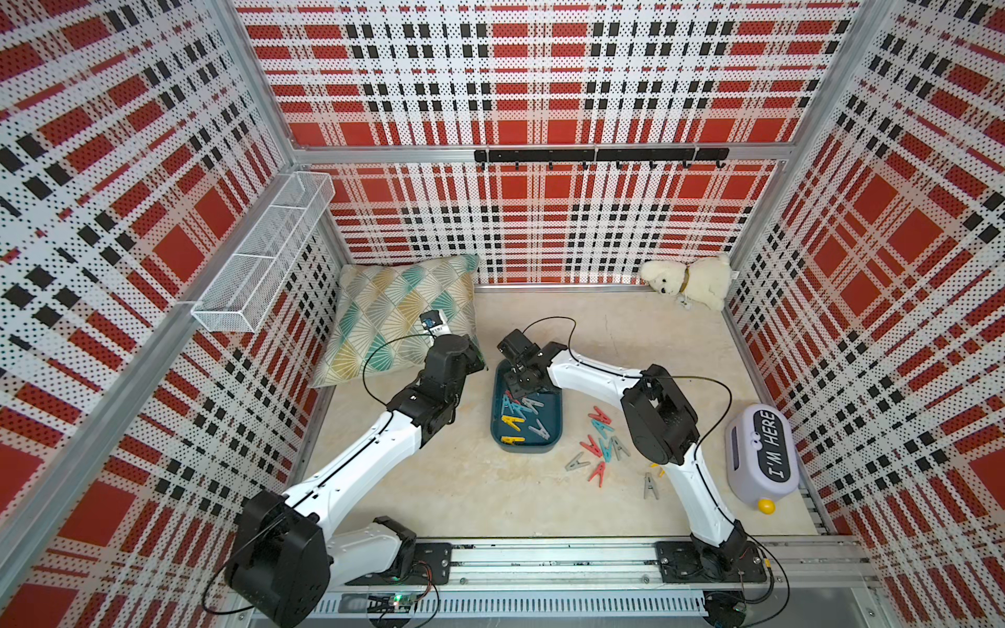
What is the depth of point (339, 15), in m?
0.725
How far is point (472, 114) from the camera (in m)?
0.863
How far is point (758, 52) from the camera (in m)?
0.777
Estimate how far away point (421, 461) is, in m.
0.886
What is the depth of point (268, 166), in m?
0.854
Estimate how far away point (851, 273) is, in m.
0.787
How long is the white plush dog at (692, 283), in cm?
22.8
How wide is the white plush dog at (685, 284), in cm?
14.3
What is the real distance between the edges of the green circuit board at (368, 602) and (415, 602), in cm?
11.0
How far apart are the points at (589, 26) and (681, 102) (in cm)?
26.3
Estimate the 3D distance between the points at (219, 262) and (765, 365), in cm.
130.1
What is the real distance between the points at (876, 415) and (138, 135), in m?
1.337
